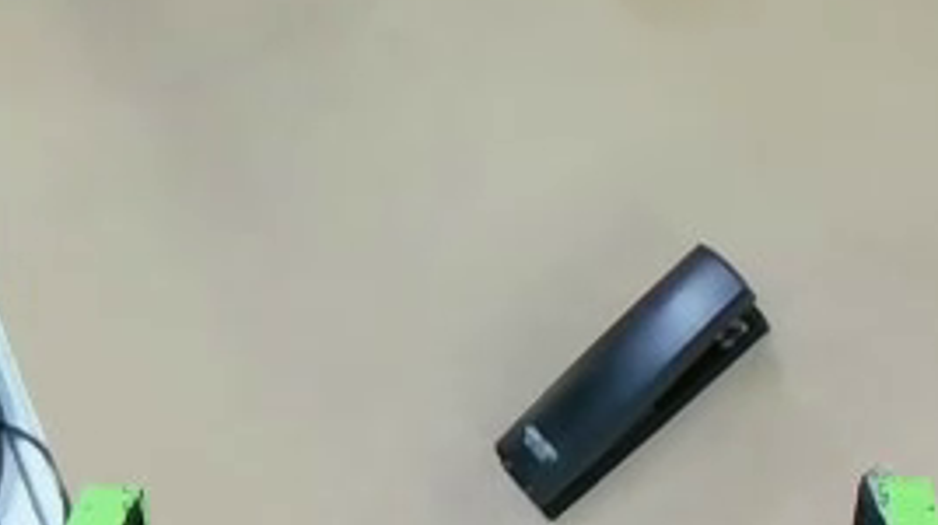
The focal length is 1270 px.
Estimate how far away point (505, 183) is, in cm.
56.5
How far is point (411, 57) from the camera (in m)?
0.611
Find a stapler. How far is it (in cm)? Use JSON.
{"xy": [635, 372], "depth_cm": 45.9}
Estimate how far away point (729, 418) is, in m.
0.491
